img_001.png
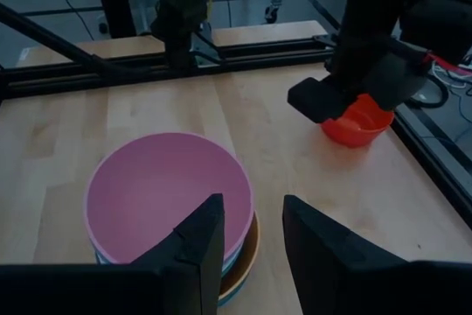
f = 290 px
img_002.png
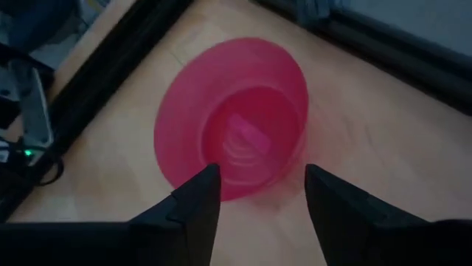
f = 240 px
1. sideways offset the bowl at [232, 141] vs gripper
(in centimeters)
1.6 cm to the left
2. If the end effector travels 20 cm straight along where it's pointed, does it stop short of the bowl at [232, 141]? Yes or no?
No
